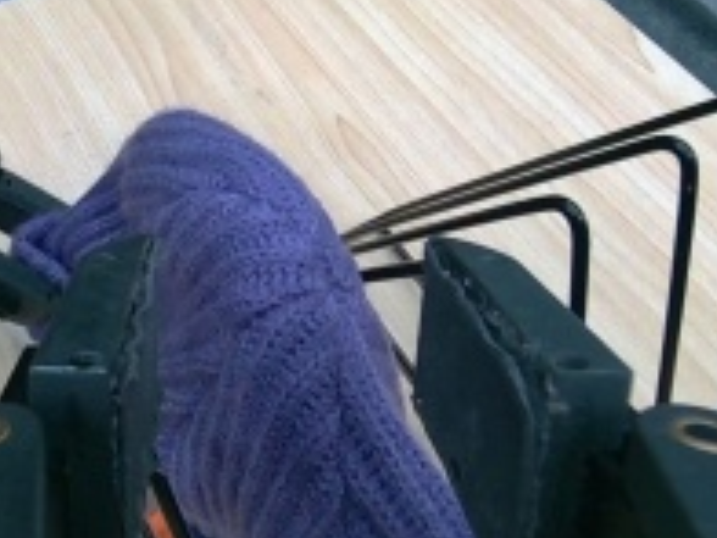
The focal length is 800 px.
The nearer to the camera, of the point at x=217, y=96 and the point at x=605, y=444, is the point at x=605, y=444.
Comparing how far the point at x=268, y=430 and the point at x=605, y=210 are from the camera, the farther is the point at x=605, y=210.
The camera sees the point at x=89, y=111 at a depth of 0.380 metres.
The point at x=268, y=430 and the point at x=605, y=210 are 0.287 metres apart.
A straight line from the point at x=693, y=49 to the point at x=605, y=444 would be 1.443 metres long.
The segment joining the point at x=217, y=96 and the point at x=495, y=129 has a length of 0.140 metres.
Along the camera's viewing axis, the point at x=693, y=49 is 1.376 metres out.
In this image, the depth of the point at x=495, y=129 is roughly 0.412 metres.
